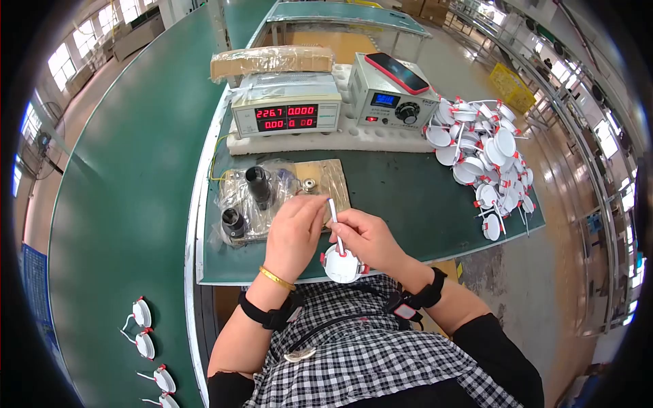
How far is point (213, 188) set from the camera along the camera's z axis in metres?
0.43

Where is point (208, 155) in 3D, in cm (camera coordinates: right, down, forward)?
(-32.9, -12.8, 46.4)

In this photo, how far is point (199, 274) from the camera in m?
0.35

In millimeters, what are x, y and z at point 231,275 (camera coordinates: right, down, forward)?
(-206, 142, 366)

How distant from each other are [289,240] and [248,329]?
15.0 centimetres

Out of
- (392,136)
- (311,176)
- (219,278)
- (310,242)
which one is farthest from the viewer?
(392,136)

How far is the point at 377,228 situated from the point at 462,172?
1.288 feet

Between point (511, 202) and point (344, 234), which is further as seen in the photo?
point (511, 202)

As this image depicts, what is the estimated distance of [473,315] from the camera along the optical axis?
256mm

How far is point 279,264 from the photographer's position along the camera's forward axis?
10.85 inches

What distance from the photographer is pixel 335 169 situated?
0.47m

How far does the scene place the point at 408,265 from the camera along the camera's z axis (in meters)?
0.29

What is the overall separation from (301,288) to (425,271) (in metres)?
0.34

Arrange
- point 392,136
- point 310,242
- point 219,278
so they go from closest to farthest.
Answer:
point 310,242
point 219,278
point 392,136

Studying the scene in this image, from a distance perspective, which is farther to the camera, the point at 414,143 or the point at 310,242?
the point at 414,143

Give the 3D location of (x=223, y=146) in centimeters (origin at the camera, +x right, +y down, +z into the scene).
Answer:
(-28.4, -14.9, 46.6)

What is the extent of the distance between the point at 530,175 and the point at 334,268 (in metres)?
0.84

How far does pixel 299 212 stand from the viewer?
282mm

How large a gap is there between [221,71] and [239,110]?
163mm

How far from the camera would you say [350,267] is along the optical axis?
13.22 inches

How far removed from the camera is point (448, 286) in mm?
276

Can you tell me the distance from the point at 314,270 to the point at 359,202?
0.588ft
